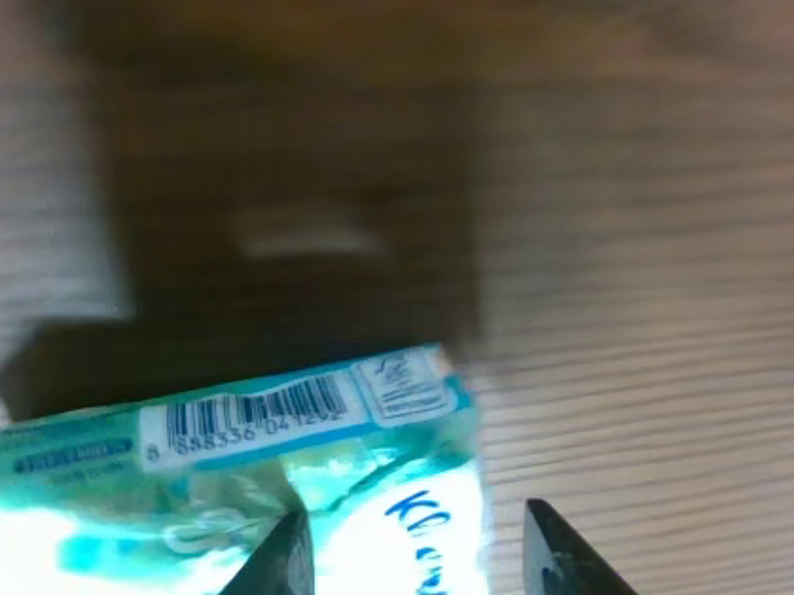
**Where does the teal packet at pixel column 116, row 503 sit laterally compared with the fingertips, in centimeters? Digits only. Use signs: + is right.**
-3.9

